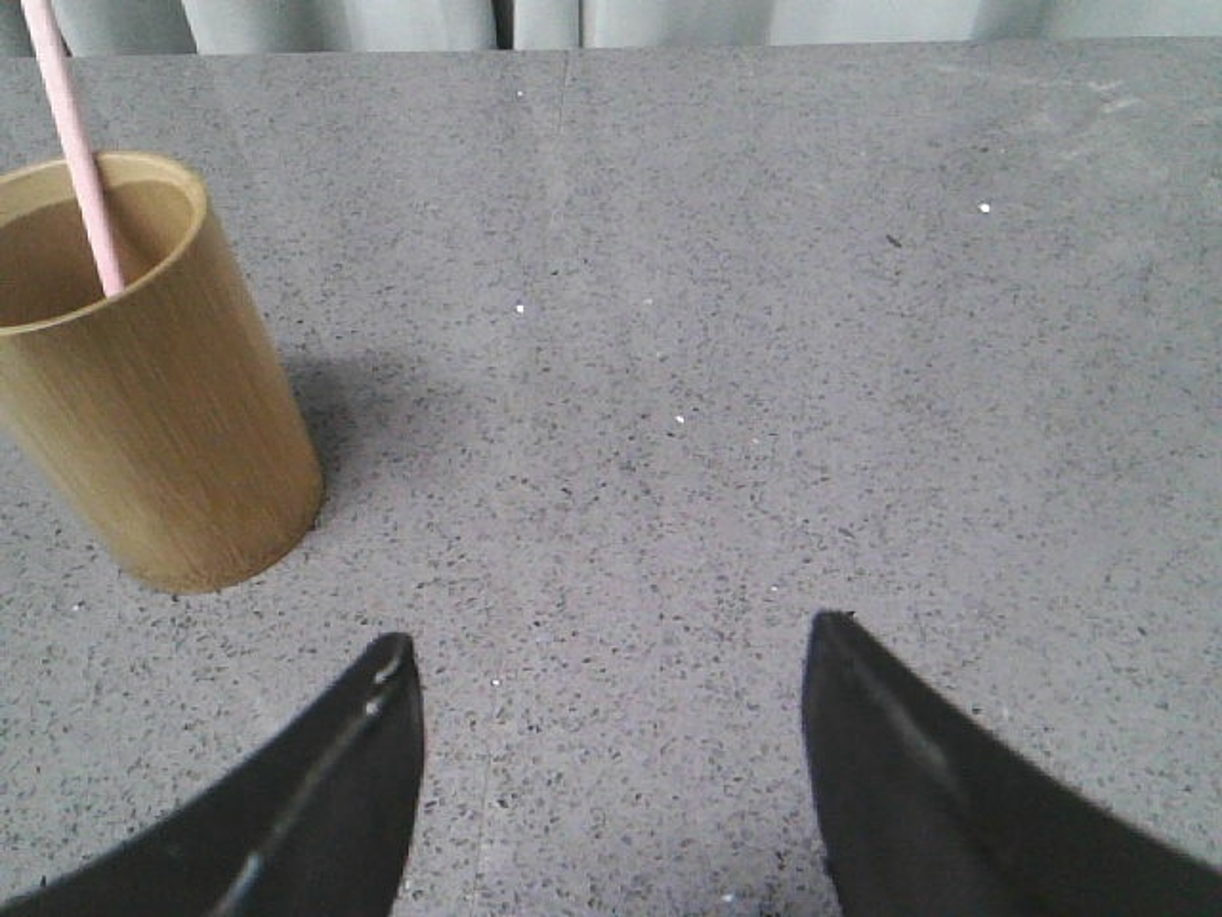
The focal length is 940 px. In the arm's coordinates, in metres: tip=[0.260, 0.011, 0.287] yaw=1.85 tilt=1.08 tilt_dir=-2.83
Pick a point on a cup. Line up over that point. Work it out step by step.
Cup: pixel (146, 396)
Where the gripper would land: below the picture
Gap right in the picture ≈ -0.137 m
Gap up in the picture ≈ 0.130 m
Picture right, in the arm's axes = (cos(yaw), sin(yaw)) = (cos(1.85), sin(1.85)) = (-0.276, 0.961)
Picture up, in the arm's axes = (-sin(yaw), cos(yaw)) = (-0.961, -0.276)
Move = gap right × picture right + gap up × picture up = -0.137 × (-0.276, 0.961) + 0.130 × (-0.961, -0.276) = (-0.087, -0.168) m
Target = tip + move = (0.260, 0.011) + (-0.087, -0.168) = (0.173, -0.157) m
Distance to move = √((-0.087)² + (-0.168)²) = 0.189 m
Lined up to begin with (within 0.02 m)? 0.189 ≥ 0.02, so no
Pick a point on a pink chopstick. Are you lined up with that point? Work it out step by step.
Pink chopstick: pixel (65, 106)
Where the gripper would land: below the picture
Gap right in the picture ≈ -0.161 m
Gap up in the picture ≈ 0.202 m
Picture right, in the arm's axes = (cos(yaw), sin(yaw)) = (cos(1.85), sin(1.85)) = (-0.276, 0.961)
Picture up, in the arm's axes = (-sin(yaw), cos(yaw)) = (-0.961, -0.276)
Move = gap right × picture right + gap up × picture up = -0.161 × (-0.276, 0.961) + 0.202 × (-0.961, -0.276) = (-0.150, -0.210) m
Target = tip + move = (0.260, 0.011) + (-0.150, -0.210) = (0.110, -0.199) m
Distance to move = √((-0.150)² + (-0.210)²) = 0.258 m
Lined up (within 0.02 m)? 0.258 ≥ 0.02, so no
